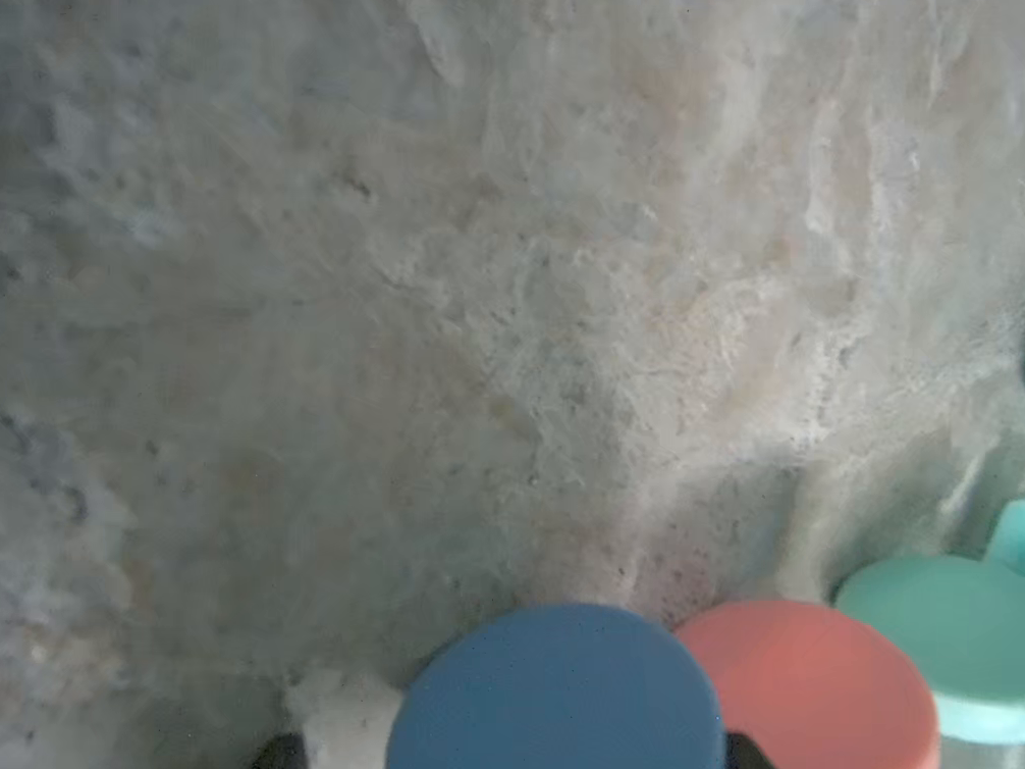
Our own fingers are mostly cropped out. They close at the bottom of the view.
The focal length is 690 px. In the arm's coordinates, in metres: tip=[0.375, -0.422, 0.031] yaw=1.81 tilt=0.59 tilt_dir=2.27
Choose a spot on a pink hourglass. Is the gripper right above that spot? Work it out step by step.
Pink hourglass: at (821, 700)
Where the gripper would land: (500, 757)
Gap right in the image ≈ 0.054 m
Gap up in the image ≈ -0.004 m
Image right, in the arm's axes = (cos(yaw), sin(yaw)) = (cos(1.81), sin(1.81)) = (-0.237, 0.972)
Image up, in the arm's axes = (-sin(yaw), cos(yaw)) = (-0.972, -0.237)
Move = gap right * image right + gap up * image up = 0.054 * (-0.237, 0.972) + (-0.004) * (-0.972, -0.237) = (-0.009, 0.053) m
Goal = tip + move = (0.375, -0.422) + (-0.009, 0.053) = (0.366, -0.369) m
Length of the move = sqrt((-0.009)^2 + 0.053^2) = 0.054 m
Lined up (within 0.02 m)? 0.054 >= 0.02, so no
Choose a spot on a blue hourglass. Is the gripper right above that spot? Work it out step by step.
Blue hourglass: at (555, 760)
Where the gripper would land: (500, 757)
Gap right in the image ≈ -0.001 m
Gap up in the image ≈ 0.010 m
Image right, in the arm's axes = (cos(yaw), sin(yaw)) = (cos(1.81), sin(1.81)) = (-0.237, 0.972)
Image up, in the arm's axes = (-sin(yaw), cos(yaw)) = (-0.972, -0.237)
Move = gap right * image right + gap up * image up = -0.001 * (-0.237, 0.972) + 0.010 * (-0.972, -0.237) = (-0.009, -0.003) m
Goal = tip + move = (0.375, -0.422) + (-0.009, -0.003) = (0.366, -0.425) m
Length of the move = sqrt((-0.009)^2 + (-0.003)^2) = 0.009 m
Lined up (within 0.02 m)? 0.009 < 0.02, so yes
